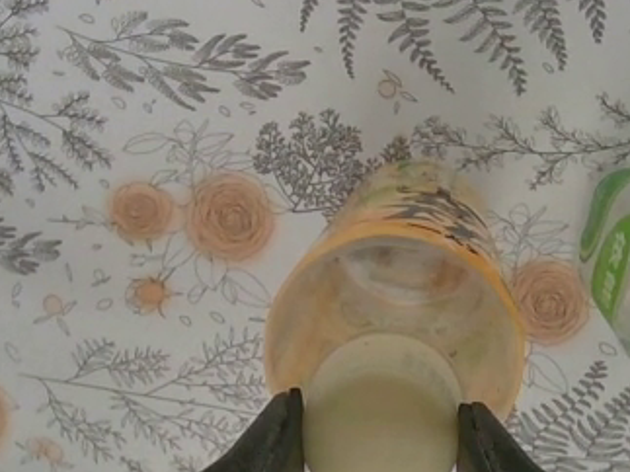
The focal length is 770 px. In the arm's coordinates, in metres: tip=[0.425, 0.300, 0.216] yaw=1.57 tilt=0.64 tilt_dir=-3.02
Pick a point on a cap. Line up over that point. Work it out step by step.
Cap: at (381, 428)
Where the gripper would land: (384, 411)
Gap right in the image: about 0.001 m
Gap up in the image: about 0.002 m
Image right, in the arm's axes = (cos(yaw), sin(yaw)) = (cos(1.57), sin(1.57)) = (0.001, 1.000)
Image up, in the arm's axes = (-sin(yaw), cos(yaw)) = (-1.000, 0.001)
Move = gap right * image right + gap up * image up = 0.001 * (0.001, 1.000) + 0.002 * (-1.000, 0.001) = (-0.002, 0.001) m
Goal = tip + move = (0.425, 0.300) + (-0.002, 0.001) = (0.423, 0.301) m
Length of the move = sqrt((-0.002)^2 + 0.001^2) = 0.002 m
Lined up to begin with (within 0.02 m)? 0.002 < 0.02, so yes
